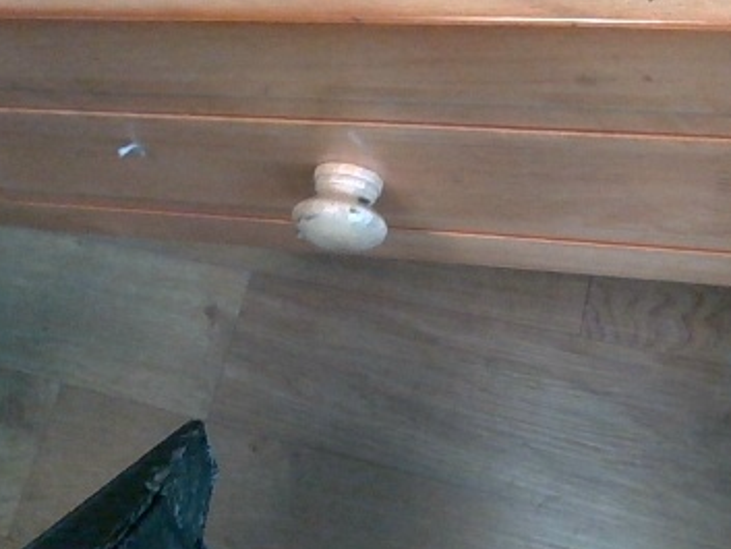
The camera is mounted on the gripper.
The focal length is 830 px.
Q: How far apart, point to point, are the knob at pixel (342,208) and pixel (626,30)? Report lengths in millimeters. No need to be exact. Just the number.
A: 91
Q: I need to know if pixel (239,407) is closer than 1000 mm to the camera.
A: Yes.
Q: how about the knob at pixel (342,208), is it farther than 500 mm from the camera
A: No.
Q: Measure pixel (239,407) to pixel (487,218), straight line. Report lengths in millimeters. No need to be exact. Just the number.
A: 373
